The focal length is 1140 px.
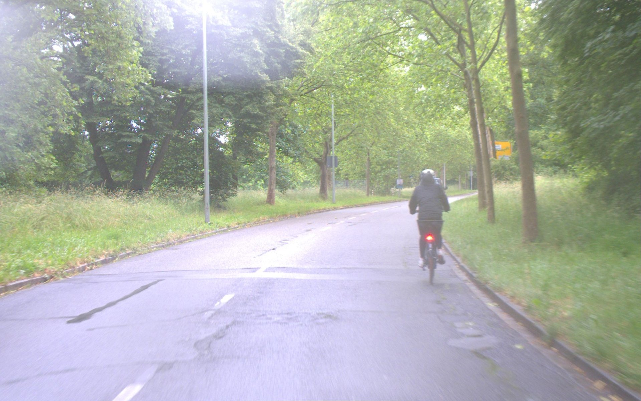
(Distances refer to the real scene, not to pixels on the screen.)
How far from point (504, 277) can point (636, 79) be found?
13.4m

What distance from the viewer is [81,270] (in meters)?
21.2

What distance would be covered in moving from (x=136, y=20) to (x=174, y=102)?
16.9 meters

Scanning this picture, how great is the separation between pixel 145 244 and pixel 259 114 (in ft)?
75.2

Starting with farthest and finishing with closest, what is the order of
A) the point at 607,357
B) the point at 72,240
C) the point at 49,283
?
the point at 72,240, the point at 49,283, the point at 607,357

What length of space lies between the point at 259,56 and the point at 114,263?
26.7 meters

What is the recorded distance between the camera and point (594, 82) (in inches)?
1274

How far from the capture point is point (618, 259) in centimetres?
1737

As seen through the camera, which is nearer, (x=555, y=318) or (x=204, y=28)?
(x=555, y=318)

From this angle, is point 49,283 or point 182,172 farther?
point 182,172

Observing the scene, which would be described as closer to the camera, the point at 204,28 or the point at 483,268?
the point at 483,268

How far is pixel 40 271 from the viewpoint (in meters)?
19.1

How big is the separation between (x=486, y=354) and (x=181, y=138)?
42.5m

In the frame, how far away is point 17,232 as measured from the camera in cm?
2635

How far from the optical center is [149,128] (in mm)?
48343

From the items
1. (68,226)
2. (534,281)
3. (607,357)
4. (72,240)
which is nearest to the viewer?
(607,357)

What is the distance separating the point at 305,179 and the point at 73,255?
182 feet

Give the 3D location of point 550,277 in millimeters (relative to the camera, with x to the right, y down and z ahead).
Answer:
(3143, 1093, 15495)

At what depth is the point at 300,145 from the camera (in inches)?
2974

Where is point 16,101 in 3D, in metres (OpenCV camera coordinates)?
(-10.18, -3.18, 38.60)

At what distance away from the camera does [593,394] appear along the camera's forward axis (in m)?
8.82

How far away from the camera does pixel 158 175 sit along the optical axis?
5247 cm

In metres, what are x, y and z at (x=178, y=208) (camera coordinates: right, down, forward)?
(-5.58, 0.49, 45.58)
